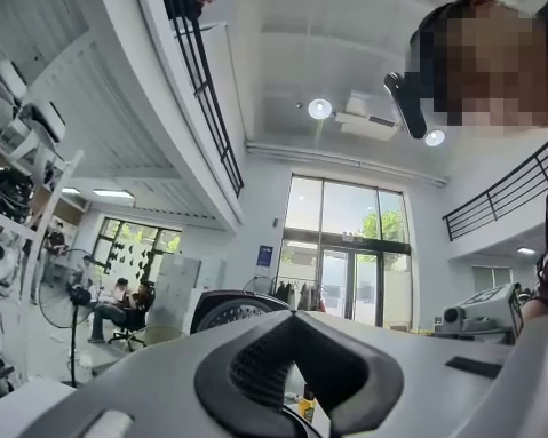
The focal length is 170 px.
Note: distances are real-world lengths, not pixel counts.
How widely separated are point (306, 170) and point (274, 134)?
155.8 cm

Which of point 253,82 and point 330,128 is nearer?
point 253,82

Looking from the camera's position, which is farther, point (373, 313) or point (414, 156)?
point (414, 156)

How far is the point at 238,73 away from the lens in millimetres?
3000

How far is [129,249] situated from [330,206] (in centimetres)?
576.9

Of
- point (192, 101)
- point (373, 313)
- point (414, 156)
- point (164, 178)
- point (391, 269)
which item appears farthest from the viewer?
point (414, 156)

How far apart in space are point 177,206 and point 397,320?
5.896m

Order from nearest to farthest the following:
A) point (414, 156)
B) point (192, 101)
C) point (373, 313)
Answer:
point (192, 101) < point (373, 313) < point (414, 156)

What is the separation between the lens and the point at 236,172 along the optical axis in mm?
3990

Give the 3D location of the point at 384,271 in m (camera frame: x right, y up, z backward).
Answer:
(2.783, -1.322, -3.748)

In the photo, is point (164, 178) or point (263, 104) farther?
point (263, 104)

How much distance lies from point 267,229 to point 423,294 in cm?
421.8

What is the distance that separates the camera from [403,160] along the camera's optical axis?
14.566ft

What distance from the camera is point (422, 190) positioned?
431.2 centimetres

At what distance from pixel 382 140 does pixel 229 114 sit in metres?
3.858

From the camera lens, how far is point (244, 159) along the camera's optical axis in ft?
15.482

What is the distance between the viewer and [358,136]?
14.369 feet

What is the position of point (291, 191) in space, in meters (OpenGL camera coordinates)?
(0.462, 0.754, -4.678)

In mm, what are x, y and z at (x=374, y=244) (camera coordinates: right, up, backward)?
(2593, -641, -4018)

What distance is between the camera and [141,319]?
2357 mm

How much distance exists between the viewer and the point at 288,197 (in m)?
4.469

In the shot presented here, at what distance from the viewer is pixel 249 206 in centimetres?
430.3

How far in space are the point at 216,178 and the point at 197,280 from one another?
2.099 metres
